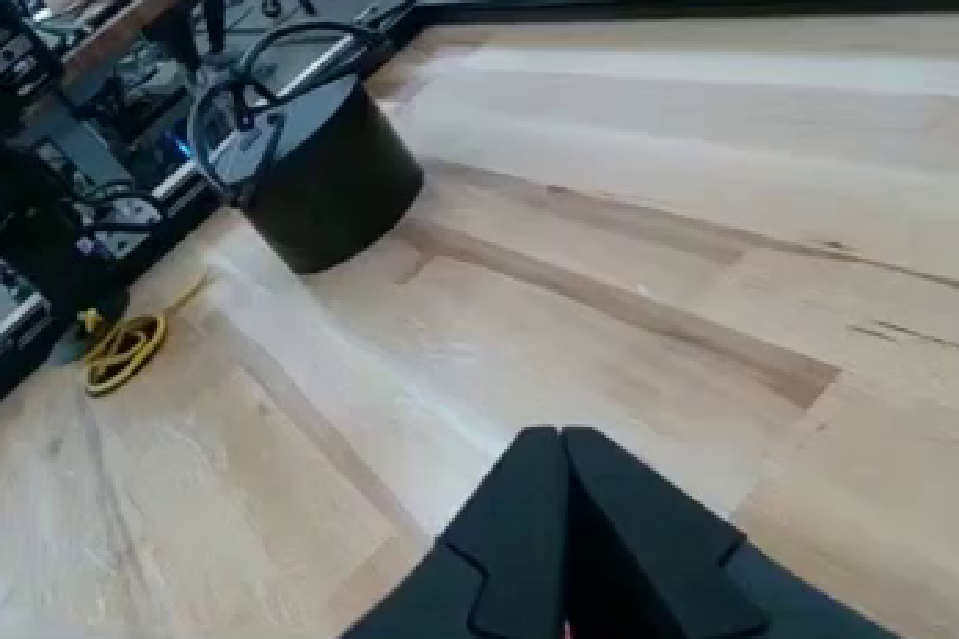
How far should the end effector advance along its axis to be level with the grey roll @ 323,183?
15.6 inches.
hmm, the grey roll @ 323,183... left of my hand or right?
Left.
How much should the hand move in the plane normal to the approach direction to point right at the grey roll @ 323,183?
Left: 3.8 inches, then down: 1.8 inches.
